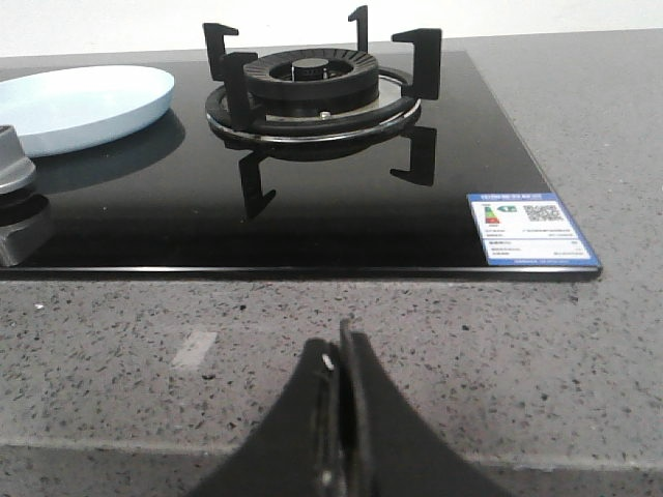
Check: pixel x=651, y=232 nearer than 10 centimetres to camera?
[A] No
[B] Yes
A

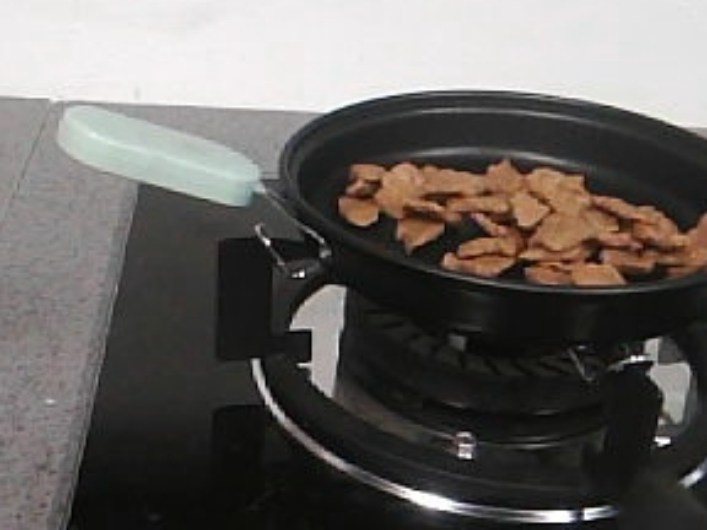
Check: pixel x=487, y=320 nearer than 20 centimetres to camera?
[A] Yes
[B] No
B

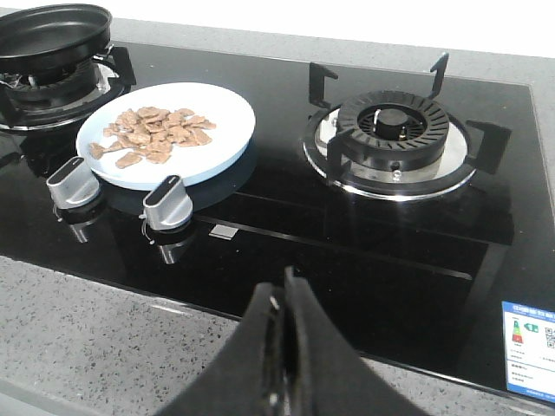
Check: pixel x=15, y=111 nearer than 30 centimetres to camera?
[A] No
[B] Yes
A

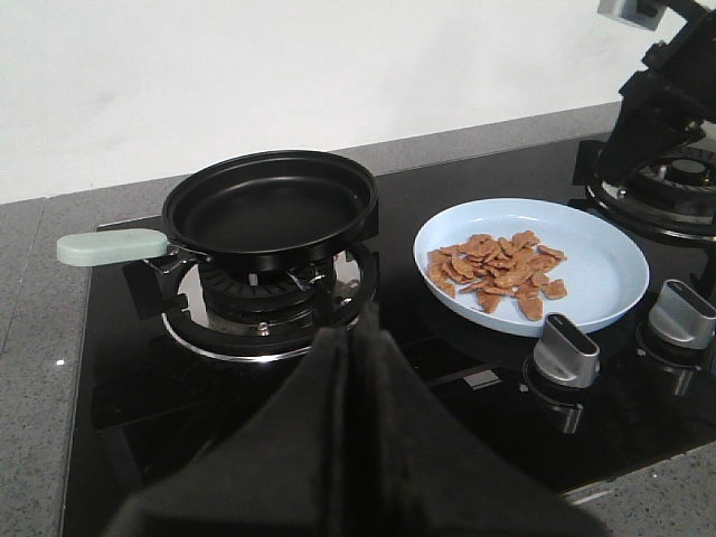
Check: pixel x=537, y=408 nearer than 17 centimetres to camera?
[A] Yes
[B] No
B

